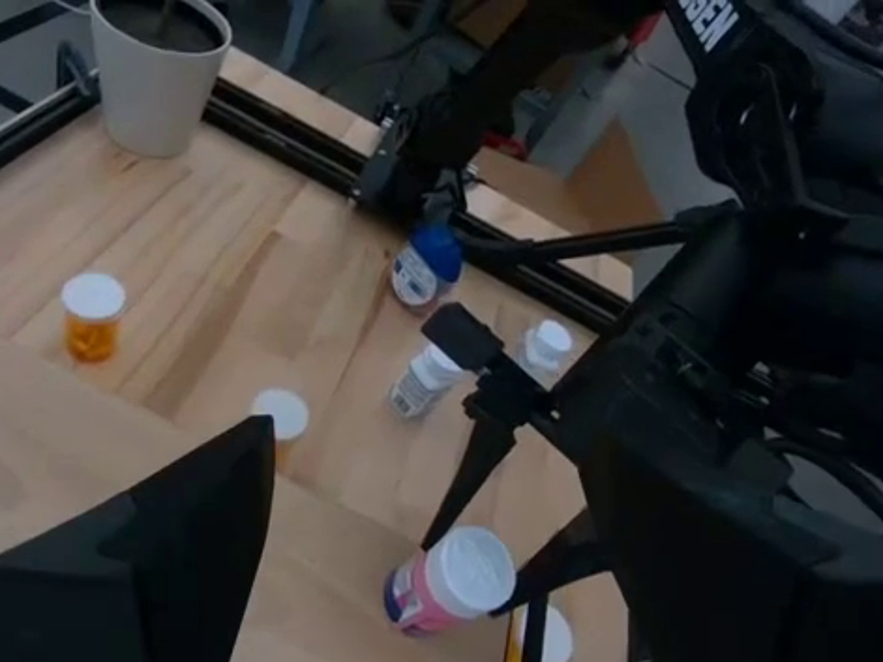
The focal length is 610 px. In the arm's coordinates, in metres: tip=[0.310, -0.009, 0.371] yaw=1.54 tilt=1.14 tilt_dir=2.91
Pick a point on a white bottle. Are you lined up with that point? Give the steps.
White bottle: pixel (430, 376)
Going straight down, the gripper lands: below the picture
Error right in the picture ≈ 0.159 m
Error up in the picture ≈ 0.293 m
Picture right, in the arm's axes = (cos(yaw), sin(yaw)) = (cos(1.54), sin(1.54)) = (0.031, 1.000)
Picture up, in the arm's axes = (-sin(yaw), cos(yaw)) = (-1.000, 0.031)
Move = error right * picture right + error up * picture up = 0.159 * (0.031, 1.000) + 0.293 * (-1.000, 0.031) = (-0.288, 0.168) m
Target = tip + move = (0.310, -0.009) + (-0.288, 0.168) = (0.022, 0.159) m
Distance to move = sqrt((-0.288)^2 + 0.168^2) = 0.333 m
Lined up (within 0.02 m)? 0.333 >= 0.02, so no
